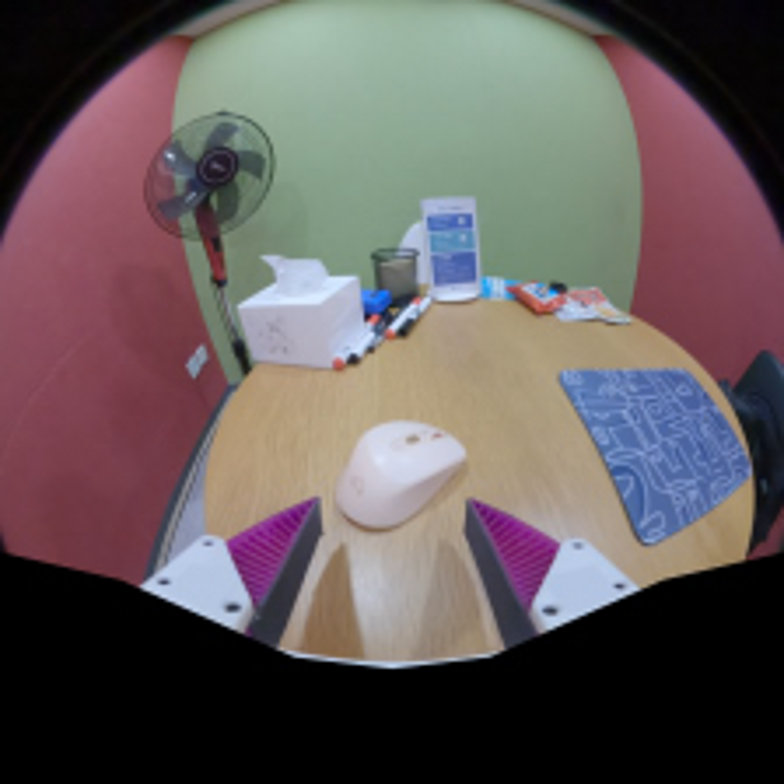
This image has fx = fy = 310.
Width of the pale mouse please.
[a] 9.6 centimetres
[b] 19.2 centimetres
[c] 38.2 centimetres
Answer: a
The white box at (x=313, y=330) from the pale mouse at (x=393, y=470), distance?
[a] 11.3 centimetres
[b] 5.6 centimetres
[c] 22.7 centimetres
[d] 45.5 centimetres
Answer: c
